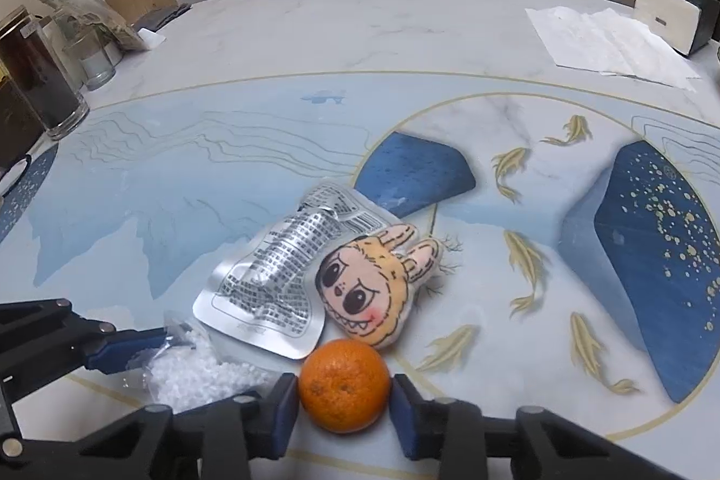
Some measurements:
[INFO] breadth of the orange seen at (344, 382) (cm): 3.2
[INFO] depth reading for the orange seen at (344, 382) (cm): 13.4
